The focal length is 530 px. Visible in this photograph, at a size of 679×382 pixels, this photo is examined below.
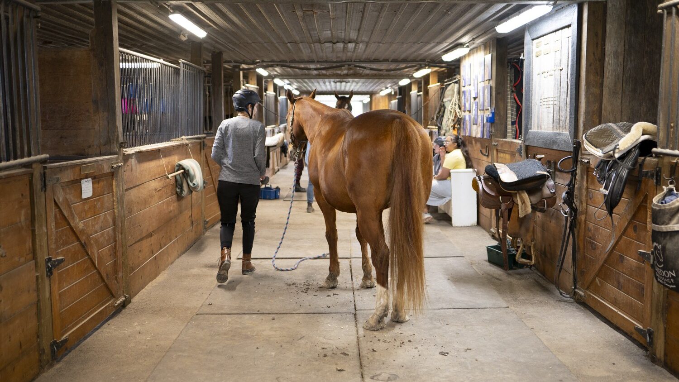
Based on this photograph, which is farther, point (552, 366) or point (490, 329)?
point (490, 329)

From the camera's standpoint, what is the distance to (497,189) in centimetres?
458

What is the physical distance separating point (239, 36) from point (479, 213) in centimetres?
401

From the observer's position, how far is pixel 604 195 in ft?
12.0

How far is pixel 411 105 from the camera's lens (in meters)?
14.4

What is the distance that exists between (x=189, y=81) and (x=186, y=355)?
4.14m

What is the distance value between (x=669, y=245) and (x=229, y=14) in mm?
4748

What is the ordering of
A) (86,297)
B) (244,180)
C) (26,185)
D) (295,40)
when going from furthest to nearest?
(295,40) → (244,180) → (86,297) → (26,185)

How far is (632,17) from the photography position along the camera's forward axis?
150 inches

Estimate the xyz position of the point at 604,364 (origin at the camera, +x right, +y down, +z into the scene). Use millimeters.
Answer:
(1501, 985, 3031)

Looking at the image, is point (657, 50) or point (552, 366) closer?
point (552, 366)

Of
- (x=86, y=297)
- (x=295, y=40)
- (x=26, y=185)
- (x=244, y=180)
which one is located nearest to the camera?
(x=26, y=185)

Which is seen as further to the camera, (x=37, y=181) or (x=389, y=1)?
(x=389, y=1)

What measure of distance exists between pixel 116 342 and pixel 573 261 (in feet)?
10.9

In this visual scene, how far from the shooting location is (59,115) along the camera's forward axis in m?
4.11

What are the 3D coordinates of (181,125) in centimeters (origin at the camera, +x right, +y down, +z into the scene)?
(-181, -75, 612)

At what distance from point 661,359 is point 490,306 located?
1242mm

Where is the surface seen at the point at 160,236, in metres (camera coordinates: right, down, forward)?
(-1.69, 0.42, 5.04)

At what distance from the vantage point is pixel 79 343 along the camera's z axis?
3387 millimetres

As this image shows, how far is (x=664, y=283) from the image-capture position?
263cm

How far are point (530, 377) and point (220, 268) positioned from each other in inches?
107

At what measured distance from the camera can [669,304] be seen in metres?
2.94

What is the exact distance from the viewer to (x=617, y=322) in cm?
354
